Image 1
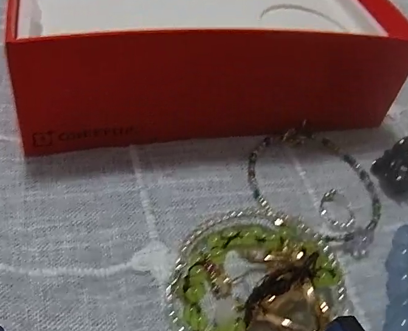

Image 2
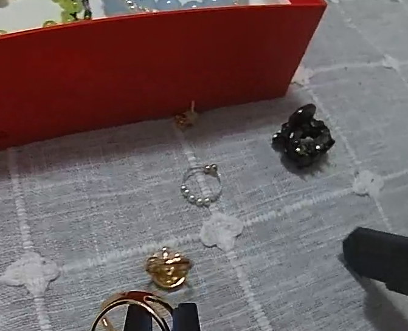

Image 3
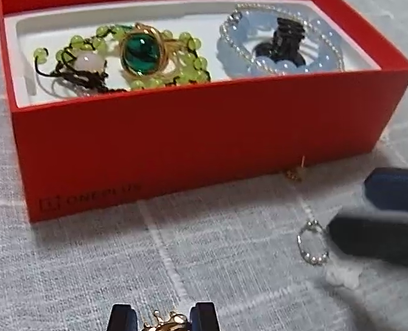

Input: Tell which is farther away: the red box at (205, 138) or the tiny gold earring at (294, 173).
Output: The tiny gold earring.
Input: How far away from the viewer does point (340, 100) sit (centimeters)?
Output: 18.4 cm from the camera.
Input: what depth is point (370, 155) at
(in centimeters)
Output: 22.6 cm or so.
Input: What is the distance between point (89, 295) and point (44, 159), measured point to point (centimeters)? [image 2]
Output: The distance is about 5.7 cm.
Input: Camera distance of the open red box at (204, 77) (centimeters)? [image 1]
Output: 16.4 cm.
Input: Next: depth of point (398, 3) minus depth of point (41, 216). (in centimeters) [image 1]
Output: Estimated 19.8 cm.
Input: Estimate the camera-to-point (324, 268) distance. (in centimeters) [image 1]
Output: Close to 14.2 cm.
